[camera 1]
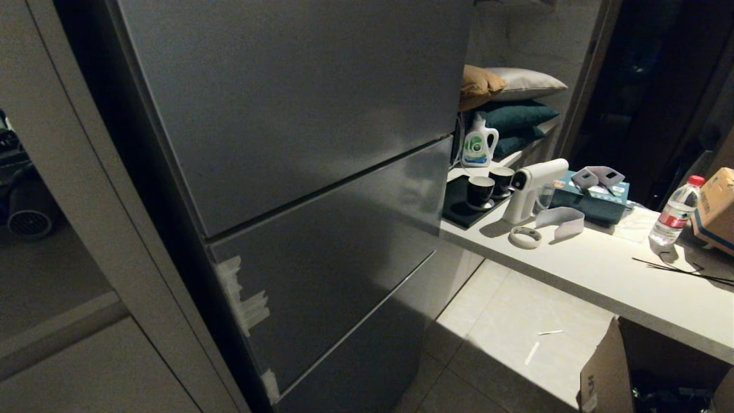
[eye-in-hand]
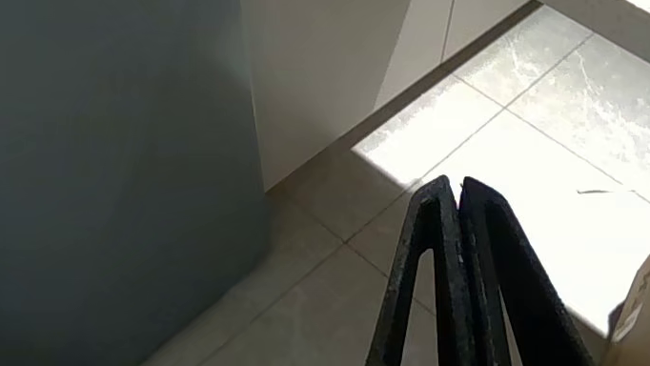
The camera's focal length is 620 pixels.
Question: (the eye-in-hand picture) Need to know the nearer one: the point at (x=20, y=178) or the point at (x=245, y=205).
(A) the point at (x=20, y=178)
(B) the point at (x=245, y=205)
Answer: (A) the point at (x=20, y=178)

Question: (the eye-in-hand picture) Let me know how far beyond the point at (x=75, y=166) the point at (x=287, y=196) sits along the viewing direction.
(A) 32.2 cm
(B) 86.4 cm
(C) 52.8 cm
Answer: (C) 52.8 cm

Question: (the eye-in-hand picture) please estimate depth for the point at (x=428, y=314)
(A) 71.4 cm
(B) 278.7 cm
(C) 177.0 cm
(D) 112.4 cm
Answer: (D) 112.4 cm

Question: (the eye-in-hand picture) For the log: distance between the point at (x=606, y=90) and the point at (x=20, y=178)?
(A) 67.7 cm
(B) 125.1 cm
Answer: (B) 125.1 cm

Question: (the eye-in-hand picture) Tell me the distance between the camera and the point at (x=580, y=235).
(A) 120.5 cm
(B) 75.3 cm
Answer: (A) 120.5 cm

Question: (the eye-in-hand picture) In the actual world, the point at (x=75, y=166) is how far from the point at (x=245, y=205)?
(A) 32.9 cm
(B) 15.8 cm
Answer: (A) 32.9 cm

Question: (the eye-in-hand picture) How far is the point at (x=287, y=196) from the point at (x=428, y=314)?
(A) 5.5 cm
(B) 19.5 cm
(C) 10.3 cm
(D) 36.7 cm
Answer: (D) 36.7 cm

